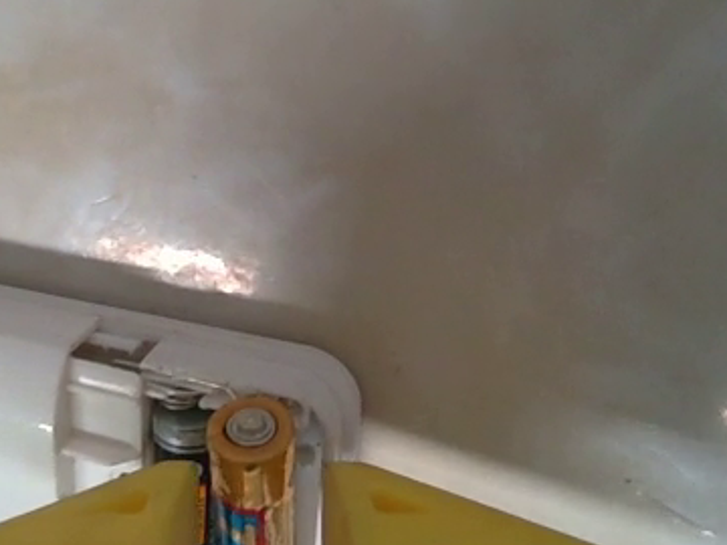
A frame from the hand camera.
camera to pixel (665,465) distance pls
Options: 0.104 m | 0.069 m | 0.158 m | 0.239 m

0.104 m

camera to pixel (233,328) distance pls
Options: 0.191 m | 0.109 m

0.109 m

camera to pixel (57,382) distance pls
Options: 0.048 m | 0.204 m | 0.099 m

0.099 m

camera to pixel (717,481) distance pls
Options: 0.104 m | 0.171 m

0.104 m

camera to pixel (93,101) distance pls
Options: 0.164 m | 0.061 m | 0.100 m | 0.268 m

0.100 m

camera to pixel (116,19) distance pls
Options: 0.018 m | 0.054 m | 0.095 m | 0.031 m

0.095 m

